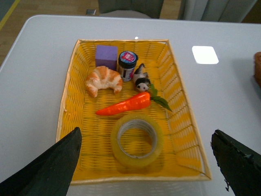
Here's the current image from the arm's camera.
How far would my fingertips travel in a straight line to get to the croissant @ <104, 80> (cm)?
approx. 33 centimetres
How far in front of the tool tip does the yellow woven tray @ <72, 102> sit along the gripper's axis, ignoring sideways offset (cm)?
approx. 24 centimetres
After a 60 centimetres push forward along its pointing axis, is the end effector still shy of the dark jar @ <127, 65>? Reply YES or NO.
NO
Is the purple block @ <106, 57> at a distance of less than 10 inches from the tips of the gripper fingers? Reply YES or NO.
NO
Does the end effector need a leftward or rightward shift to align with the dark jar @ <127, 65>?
left
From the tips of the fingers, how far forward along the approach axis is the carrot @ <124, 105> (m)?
approx. 0.26 metres
